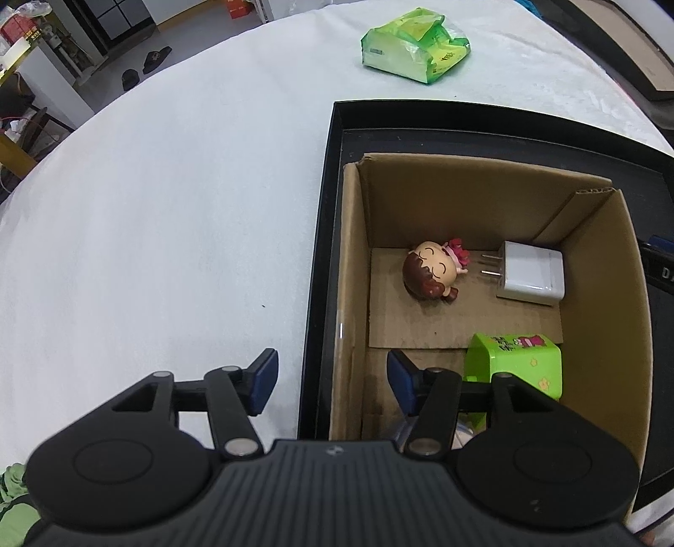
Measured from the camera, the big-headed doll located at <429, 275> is 0.18 meters away.
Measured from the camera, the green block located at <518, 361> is 0.14 meters away.
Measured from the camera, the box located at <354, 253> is 0.13 meters away.
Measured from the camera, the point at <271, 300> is 0.23 meters away.
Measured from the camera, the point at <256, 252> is 0.25 meters away.
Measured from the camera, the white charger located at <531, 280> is 0.18 meters away.
